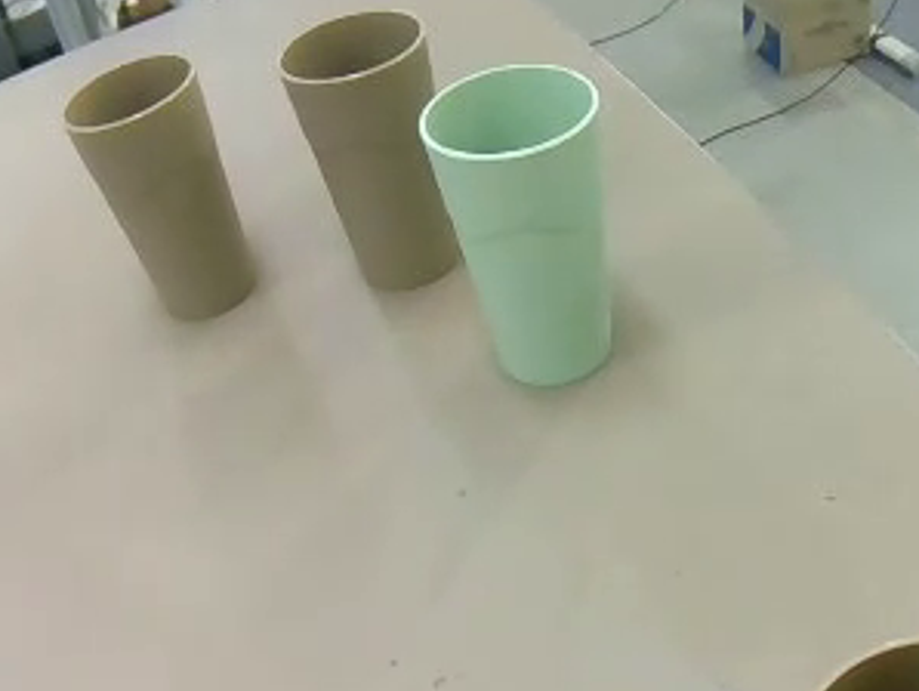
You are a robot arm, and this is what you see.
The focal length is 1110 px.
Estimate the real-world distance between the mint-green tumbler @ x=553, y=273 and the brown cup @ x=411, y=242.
approximately 5.9 inches
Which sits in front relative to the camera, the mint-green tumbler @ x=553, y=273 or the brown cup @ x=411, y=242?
the mint-green tumbler
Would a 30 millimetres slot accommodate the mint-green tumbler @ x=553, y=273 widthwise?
no
